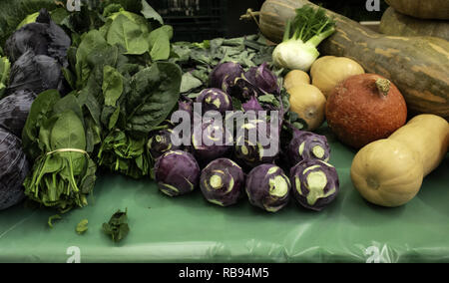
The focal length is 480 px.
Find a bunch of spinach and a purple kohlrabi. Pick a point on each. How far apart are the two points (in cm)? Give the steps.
Bunch of spinach: pixel (58, 152), depth: about 88.3 cm
Purple kohlrabi: pixel (314, 183), depth: about 86.9 cm
Gap across the image: about 47.2 cm
Depth gap = 88.3 - 86.9 = 1.4 cm
Total distance = sqrt(gap across the image^2 + depth gap^2) = sqrt(47.2^2 + 1.4^2) = 47.2 cm
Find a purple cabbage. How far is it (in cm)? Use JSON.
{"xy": [39, 40], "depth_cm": 105.0}
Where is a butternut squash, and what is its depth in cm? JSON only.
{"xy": [333, 72], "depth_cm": 117.2}
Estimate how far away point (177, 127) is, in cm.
98.1
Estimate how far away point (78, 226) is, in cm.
87.6
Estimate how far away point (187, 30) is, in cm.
161.9
